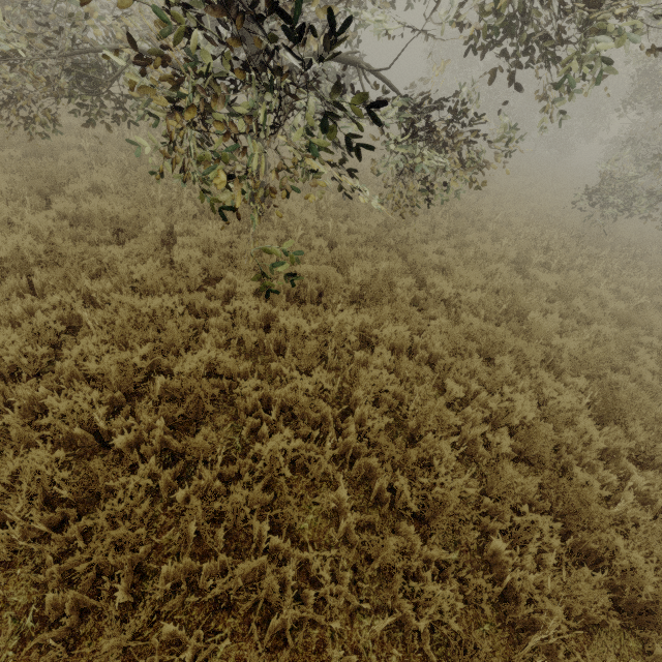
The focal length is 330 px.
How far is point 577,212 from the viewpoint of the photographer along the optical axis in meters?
17.0

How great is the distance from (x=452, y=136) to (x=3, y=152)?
10299mm

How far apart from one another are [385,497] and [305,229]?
666 centimetres

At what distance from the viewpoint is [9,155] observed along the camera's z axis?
8000 mm

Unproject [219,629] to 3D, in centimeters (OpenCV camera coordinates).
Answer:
(-92, 247, 274)

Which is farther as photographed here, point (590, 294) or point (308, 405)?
point (590, 294)

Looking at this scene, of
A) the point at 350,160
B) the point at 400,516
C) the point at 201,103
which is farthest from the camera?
the point at 350,160

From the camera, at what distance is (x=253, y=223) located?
3699mm

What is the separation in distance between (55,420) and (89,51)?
6952 mm

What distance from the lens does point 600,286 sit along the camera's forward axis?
30.8ft

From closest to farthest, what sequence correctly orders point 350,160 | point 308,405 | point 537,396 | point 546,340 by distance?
point 308,405
point 537,396
point 546,340
point 350,160

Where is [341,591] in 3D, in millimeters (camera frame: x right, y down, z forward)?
(99, 2369, 3014)

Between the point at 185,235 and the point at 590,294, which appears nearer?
the point at 185,235

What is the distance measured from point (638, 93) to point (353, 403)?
19.0 metres

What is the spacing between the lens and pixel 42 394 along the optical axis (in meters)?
3.67

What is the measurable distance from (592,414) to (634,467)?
3.83 ft

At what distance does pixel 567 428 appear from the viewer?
16.2 feet

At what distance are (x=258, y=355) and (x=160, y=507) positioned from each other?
2.41m

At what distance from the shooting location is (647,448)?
492cm

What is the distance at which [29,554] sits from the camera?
9.35 ft

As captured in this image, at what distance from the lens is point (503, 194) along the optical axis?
15.8 m

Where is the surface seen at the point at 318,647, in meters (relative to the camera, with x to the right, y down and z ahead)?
(-0.11, 2.66, 2.79)

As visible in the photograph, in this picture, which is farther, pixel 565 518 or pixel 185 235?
pixel 185 235
